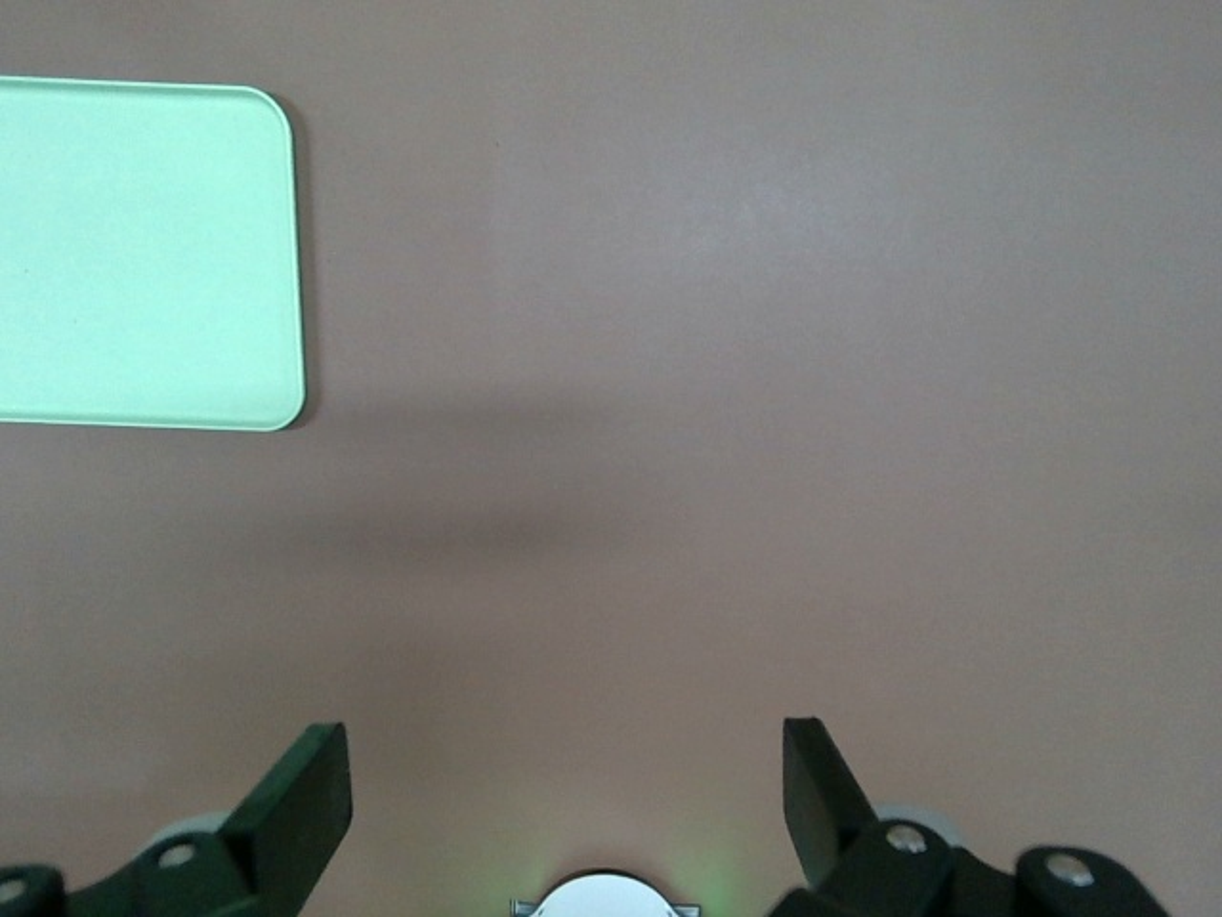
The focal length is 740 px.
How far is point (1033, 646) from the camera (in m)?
0.646
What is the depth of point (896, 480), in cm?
61.7
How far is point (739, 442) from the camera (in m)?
0.613
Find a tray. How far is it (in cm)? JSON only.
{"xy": [149, 295], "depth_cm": 59.7}
